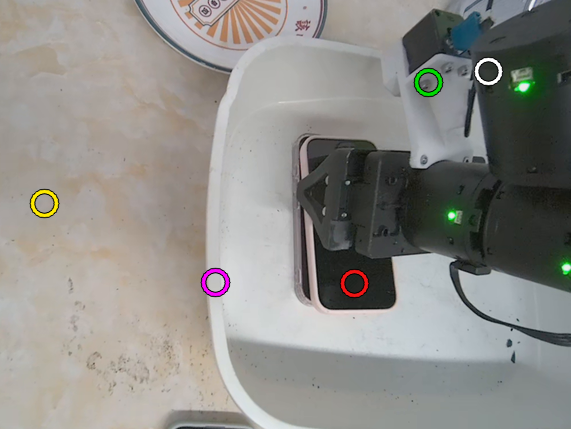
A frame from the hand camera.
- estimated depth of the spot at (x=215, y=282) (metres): 0.233
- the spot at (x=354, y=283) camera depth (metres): 0.349
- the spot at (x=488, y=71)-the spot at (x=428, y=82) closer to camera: spot at (x=488, y=71)
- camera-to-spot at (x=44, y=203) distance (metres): 0.271
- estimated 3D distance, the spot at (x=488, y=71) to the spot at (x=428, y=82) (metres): 0.109
